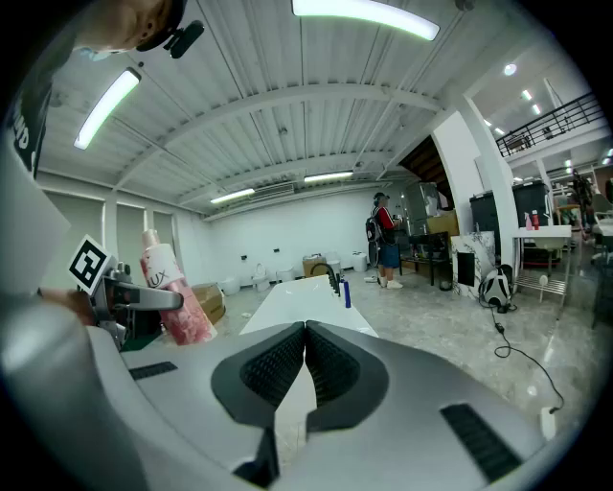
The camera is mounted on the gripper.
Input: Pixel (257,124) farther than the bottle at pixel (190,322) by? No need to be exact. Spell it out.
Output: Five feet
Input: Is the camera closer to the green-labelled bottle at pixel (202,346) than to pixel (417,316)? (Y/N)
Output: No green-labelled bottle in this image
